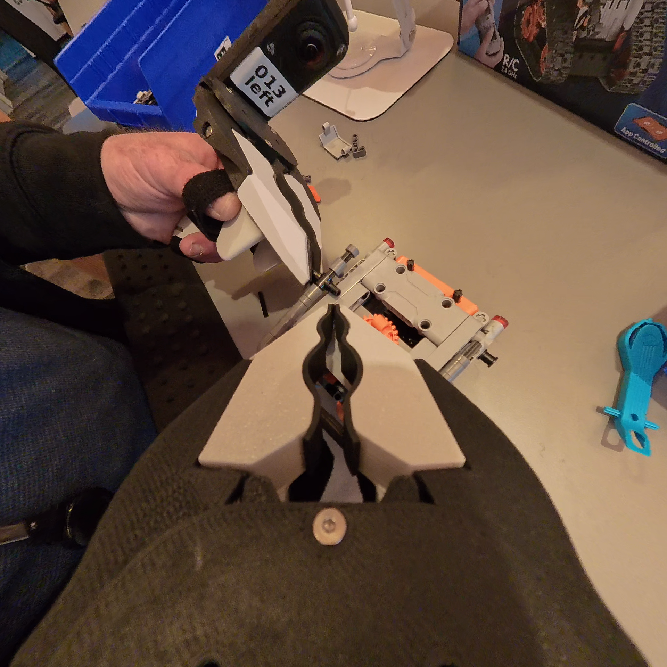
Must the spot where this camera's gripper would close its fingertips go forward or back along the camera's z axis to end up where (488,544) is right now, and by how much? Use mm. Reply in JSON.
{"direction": "back", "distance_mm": 105}

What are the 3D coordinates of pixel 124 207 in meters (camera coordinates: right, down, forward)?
(-0.157, -0.095, 0.211)

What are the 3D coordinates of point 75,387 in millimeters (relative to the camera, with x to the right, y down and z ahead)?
(-195, 41, 212)

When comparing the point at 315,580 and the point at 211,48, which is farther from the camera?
the point at 211,48

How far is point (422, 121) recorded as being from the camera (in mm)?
330

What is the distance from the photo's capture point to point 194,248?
0.21 meters

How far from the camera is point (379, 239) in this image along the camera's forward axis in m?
0.29

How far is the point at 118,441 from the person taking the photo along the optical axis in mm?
226

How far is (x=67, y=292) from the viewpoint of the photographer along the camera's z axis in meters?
0.27

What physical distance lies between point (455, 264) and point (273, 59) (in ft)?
0.68

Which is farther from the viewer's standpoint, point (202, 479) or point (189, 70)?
point (189, 70)

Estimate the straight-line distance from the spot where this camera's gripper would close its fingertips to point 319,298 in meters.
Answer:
0.01

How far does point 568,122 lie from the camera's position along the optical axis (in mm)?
279

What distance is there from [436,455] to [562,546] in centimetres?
2.5

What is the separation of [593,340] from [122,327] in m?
0.46

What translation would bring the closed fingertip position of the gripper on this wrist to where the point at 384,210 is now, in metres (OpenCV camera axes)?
(0.055, -0.118, 0.150)

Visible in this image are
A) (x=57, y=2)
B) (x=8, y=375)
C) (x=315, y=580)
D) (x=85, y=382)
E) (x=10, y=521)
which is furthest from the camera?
(x=57, y=2)

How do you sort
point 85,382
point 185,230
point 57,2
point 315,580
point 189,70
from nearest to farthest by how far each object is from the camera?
point 315,580
point 85,382
point 185,230
point 189,70
point 57,2

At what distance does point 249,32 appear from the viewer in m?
0.18

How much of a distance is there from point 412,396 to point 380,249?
12.2 centimetres

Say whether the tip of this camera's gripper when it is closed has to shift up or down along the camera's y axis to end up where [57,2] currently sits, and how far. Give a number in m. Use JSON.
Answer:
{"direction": "up", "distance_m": 1.972}

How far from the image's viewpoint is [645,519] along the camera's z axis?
0.17 meters

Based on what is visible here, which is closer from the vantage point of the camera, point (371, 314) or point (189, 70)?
point (371, 314)

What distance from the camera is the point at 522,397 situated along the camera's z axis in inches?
8.34

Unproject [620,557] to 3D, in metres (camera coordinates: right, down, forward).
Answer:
(0.175, 0.136, 0.170)

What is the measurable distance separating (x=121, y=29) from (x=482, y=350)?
0.73 m

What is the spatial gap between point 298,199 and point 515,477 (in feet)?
0.63
